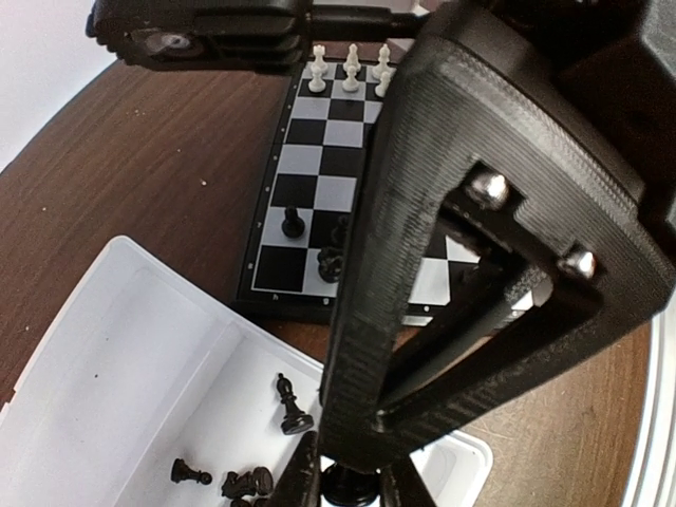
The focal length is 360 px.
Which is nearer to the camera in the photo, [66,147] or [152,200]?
[152,200]

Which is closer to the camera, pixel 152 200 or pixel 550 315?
pixel 550 315

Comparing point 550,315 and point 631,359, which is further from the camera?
point 631,359

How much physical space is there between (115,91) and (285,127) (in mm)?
255

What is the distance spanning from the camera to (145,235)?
0.826ft

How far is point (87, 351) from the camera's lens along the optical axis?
0.20 meters

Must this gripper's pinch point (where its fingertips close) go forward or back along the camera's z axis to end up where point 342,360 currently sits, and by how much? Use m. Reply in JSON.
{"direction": "back", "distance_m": 0.031}

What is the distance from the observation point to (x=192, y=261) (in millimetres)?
244

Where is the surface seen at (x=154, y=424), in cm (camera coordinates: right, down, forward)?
(-12.3, 10.2, 18.9)

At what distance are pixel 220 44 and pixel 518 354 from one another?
9.0cm

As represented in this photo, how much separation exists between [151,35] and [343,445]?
3.99 inches

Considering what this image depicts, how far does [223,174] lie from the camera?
0.28 metres

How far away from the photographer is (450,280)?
0.753 ft

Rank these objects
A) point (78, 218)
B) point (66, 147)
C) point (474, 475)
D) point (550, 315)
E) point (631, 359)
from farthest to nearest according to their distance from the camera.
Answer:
point (66, 147)
point (78, 218)
point (631, 359)
point (474, 475)
point (550, 315)

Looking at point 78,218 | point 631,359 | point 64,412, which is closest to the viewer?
point 64,412

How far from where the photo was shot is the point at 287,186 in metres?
0.26

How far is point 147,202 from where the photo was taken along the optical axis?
0.27 metres

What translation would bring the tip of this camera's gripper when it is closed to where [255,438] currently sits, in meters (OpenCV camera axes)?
(-0.056, 0.051, 0.098)

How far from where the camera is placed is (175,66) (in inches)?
3.20

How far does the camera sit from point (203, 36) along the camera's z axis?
0.06 m

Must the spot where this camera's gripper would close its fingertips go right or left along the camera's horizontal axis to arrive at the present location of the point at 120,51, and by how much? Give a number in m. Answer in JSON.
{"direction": "left", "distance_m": 0.060}

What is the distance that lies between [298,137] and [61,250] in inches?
9.11

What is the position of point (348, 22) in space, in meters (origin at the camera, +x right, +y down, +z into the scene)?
(0.000, -0.054, 0.067)

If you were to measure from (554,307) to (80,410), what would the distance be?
10.80 inches

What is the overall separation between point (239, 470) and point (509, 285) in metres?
0.19

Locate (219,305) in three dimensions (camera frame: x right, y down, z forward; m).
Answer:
(-0.072, 0.023, 0.189)

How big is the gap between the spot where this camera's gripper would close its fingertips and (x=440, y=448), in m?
0.13
